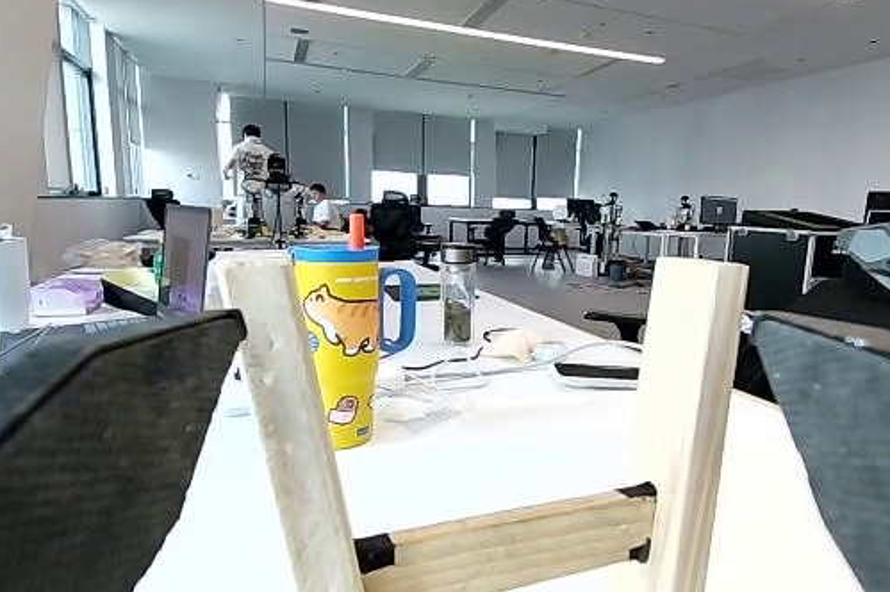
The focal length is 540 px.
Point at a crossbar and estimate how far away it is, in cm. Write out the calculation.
Position in the image: (505, 544)
Edges: (504, 511), (519, 588)
Span in the image = √((519 - 504)² + (588 - 511)²) = 78 px
Actual span ≈ 2.7 cm
Depth = focal length · actual span / span in the image = 540 · 2.7 / 78 = 18.7 cm
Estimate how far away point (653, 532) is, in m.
0.21
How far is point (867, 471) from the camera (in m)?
0.06
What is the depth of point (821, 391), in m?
0.07
